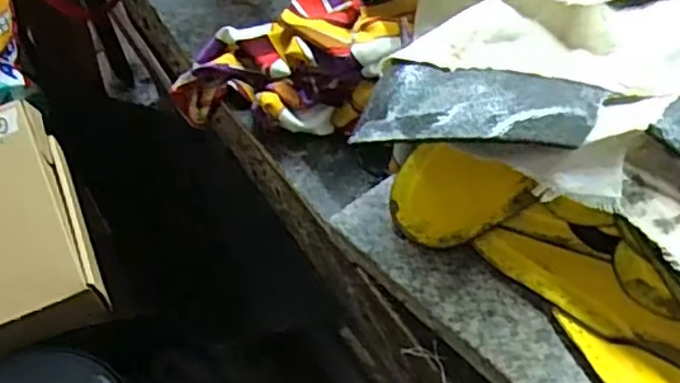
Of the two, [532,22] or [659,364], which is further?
[532,22]

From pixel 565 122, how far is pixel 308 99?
0.618 ft

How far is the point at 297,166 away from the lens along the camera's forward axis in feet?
1.52

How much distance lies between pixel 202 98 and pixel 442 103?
0.768 feet

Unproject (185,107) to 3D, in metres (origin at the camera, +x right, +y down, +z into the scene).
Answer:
(-0.115, -0.063, 0.537)

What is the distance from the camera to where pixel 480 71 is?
367mm

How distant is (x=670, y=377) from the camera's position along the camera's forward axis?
0.30 meters

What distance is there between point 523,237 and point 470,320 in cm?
5.3

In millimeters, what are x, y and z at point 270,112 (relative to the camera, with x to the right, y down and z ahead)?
(-45, -51, 465)

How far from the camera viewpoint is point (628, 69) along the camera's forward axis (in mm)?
354

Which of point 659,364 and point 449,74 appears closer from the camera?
point 659,364

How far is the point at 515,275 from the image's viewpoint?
1.160ft

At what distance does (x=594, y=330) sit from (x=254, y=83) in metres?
0.30

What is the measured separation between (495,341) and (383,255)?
76 millimetres

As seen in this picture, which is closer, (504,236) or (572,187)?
(572,187)

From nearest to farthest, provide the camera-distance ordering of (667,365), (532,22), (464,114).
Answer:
1. (667,365)
2. (464,114)
3. (532,22)

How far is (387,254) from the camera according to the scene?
0.38 meters

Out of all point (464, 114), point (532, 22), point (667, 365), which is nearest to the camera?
point (667, 365)

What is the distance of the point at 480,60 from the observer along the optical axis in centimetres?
38.7

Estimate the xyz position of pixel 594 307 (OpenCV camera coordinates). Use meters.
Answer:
(0.117, 0.054, 0.332)

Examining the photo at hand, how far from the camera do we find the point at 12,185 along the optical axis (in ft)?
2.23

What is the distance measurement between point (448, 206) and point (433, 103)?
0.06 m

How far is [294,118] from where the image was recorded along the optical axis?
0.47 meters
